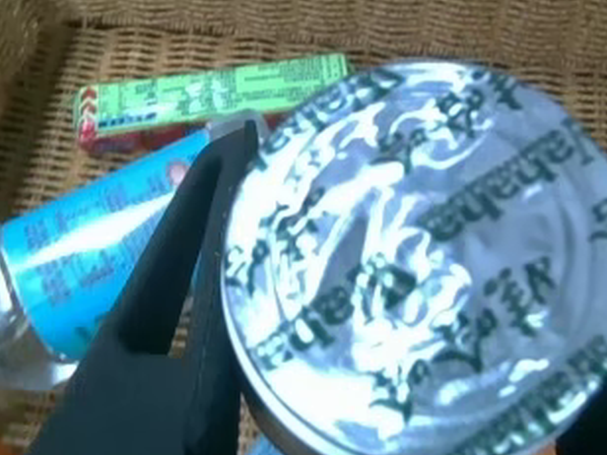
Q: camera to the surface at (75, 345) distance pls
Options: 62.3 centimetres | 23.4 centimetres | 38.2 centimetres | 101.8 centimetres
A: 23.4 centimetres
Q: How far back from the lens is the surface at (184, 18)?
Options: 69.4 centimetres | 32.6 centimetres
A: 32.6 centimetres
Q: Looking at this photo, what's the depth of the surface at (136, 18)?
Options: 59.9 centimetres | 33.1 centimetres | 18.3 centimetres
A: 33.1 centimetres
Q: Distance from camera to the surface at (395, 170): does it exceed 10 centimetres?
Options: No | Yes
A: No
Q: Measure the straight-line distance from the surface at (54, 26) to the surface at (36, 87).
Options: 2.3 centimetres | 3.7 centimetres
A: 3.7 centimetres
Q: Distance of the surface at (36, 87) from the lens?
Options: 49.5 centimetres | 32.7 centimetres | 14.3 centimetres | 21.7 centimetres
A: 32.7 centimetres
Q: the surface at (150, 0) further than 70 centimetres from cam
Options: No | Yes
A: No
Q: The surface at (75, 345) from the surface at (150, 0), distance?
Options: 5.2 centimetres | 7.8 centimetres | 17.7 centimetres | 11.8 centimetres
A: 17.7 centimetres
